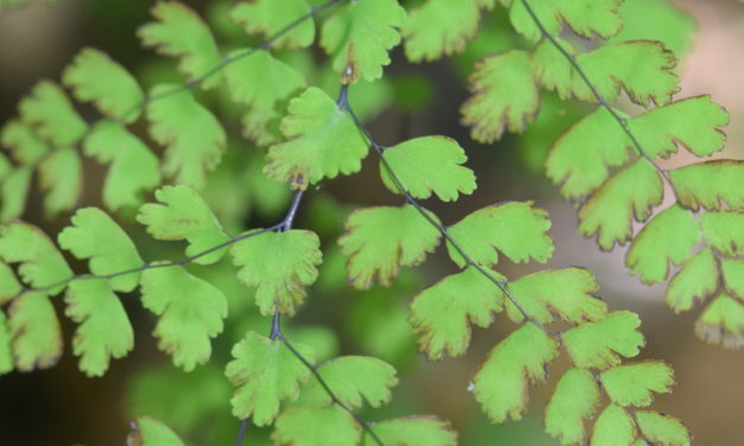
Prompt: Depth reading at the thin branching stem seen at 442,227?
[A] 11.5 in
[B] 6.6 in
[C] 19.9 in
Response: B

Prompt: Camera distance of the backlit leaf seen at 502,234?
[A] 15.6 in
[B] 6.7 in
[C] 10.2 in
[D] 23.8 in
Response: B

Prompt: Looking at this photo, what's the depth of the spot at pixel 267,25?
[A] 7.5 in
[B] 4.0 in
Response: A

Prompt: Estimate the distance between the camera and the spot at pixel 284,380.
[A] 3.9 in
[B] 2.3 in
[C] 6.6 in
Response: C

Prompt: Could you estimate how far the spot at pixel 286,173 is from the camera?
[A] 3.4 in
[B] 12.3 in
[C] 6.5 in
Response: C

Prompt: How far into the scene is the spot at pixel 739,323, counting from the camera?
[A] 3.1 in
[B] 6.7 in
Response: B

